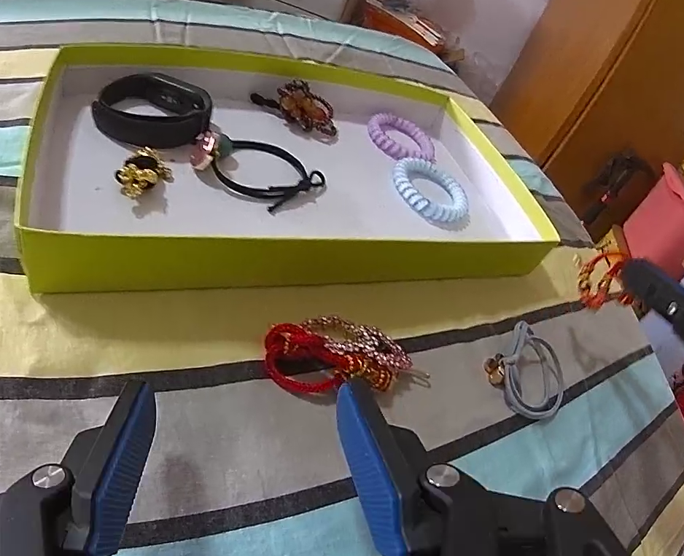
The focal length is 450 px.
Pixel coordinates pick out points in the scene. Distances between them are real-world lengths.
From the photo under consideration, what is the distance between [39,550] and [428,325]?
0.611ft

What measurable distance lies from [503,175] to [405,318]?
0.147m

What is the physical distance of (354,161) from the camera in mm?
269

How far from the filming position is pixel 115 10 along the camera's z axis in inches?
11.72

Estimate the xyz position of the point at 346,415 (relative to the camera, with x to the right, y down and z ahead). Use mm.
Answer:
(2, 36, 113)

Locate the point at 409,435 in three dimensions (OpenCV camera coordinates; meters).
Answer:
(0.016, 0.035, 0.097)

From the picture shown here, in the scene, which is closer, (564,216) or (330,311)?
(330,311)

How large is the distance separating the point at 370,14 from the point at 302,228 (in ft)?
4.632

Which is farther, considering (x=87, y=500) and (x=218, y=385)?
(x=218, y=385)

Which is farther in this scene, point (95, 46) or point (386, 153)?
point (386, 153)

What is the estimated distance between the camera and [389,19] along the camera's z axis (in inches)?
52.51

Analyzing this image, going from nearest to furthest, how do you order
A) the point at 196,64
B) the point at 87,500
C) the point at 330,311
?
the point at 87,500 < the point at 330,311 < the point at 196,64

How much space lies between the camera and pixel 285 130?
0.260m

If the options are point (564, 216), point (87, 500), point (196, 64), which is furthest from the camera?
point (564, 216)

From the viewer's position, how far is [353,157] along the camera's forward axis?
270 mm

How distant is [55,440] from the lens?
11.3 centimetres

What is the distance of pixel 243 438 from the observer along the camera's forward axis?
0.471 ft

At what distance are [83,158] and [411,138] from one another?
227 millimetres

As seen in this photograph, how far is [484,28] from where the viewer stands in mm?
1464

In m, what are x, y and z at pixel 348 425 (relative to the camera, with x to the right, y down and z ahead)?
(0.002, 0.037, 0.109)

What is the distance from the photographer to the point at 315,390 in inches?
6.43

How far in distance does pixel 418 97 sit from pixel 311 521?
29.4 cm

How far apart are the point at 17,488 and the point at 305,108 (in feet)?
0.815
